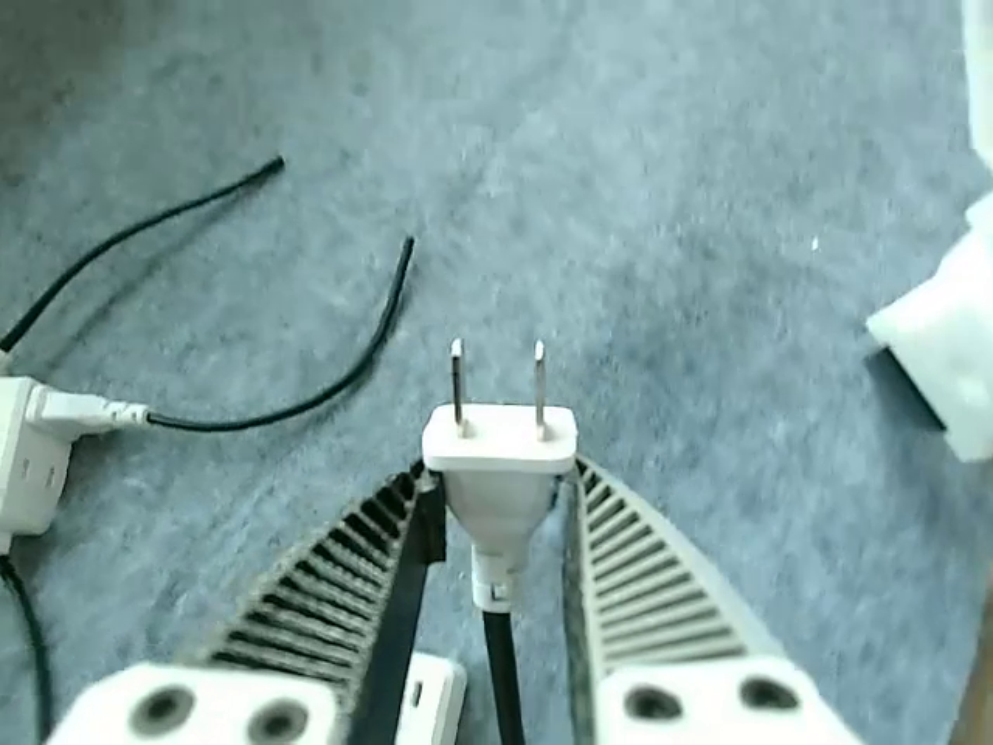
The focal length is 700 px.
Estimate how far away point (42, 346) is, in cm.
27.9
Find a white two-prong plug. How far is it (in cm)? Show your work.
Pixel: (498, 457)
Opposite edges: (423, 446), (551, 489)
Span in the image = sqrt((551 - 423)**2 + (489 - 446)**2) = 135 px
Physical span ~ 2.3 cm
Distance = focal length * physical span / span in the image = 700 * 2.3 / 135 = 11.9 cm
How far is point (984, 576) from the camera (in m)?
0.197
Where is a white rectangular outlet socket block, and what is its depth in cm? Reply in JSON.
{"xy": [436, 679], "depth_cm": 18.8}
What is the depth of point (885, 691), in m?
0.190
